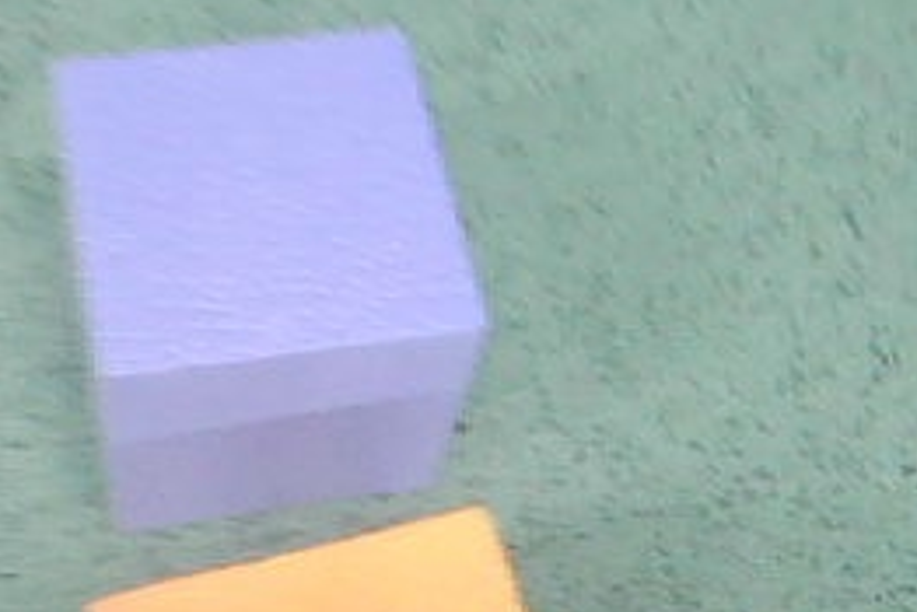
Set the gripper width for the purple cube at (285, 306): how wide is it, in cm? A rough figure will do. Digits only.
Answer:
6
